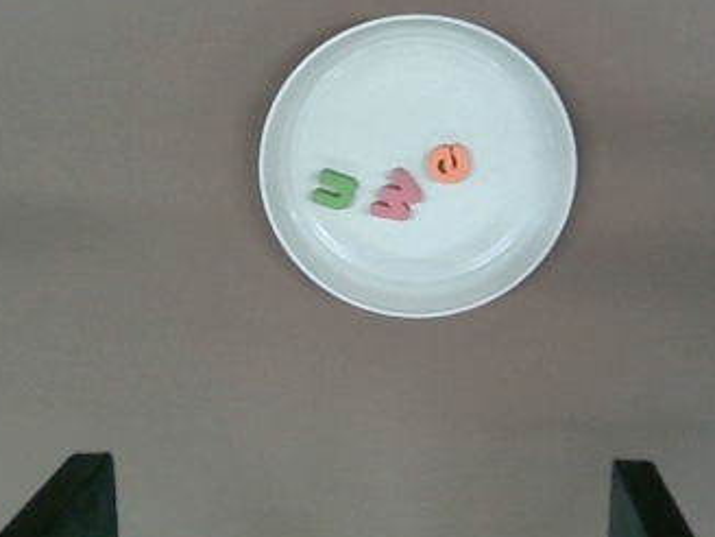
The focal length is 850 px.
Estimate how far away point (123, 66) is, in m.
0.532
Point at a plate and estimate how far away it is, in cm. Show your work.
Location: (408, 228)
Edge pixels: (260, 166), (576, 166)
Span in pixels = 576 - 260 = 316 px
True span ~ 19.8 cm
Depth = focal length * true span / span in pixels = 850 * 19.8 / 316 = 53.3 cm
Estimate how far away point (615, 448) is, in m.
0.615
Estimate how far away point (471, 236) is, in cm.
56.1
